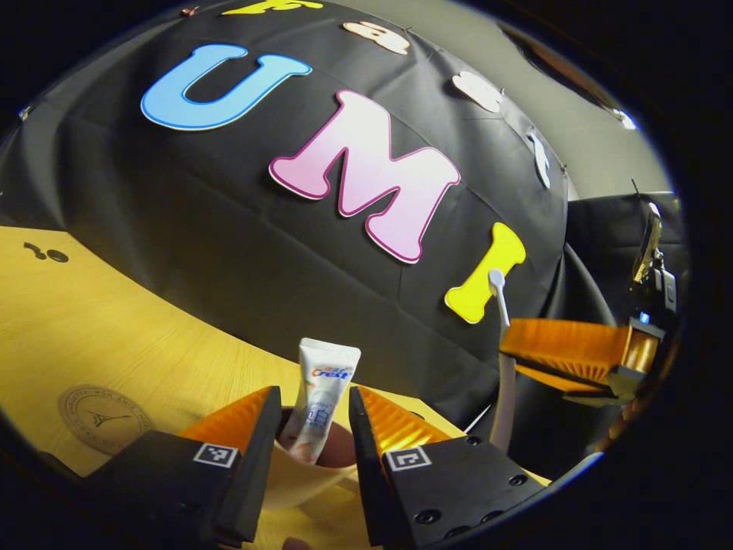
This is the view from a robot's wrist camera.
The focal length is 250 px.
Tell me which of the surface at x=477, y=202 and the surface at x=520, y=235 is more distant from the lens. The surface at x=520, y=235
What is the true 3D distance from the surface at x=177, y=298 to the surface at x=168, y=131? No need to be exact. Approx. 380 millimeters
Which one is less deep in the scene, the surface at x=414, y=405 or the surface at x=437, y=451? The surface at x=437, y=451
Depth to the surface at x=168, y=131, please. No need to be exact. Approx. 257 millimeters
Let me know the depth of the surface at x=177, y=298. No need to be exact. Approx. 372 millimeters
Find the real distance, not the image one, between the surface at x=414, y=405 and the surface at x=477, y=202. No need to be exact. Approx. 648 millimeters
i need the depth for the surface at x=182, y=131
No need to be exact. Approx. 269 millimeters
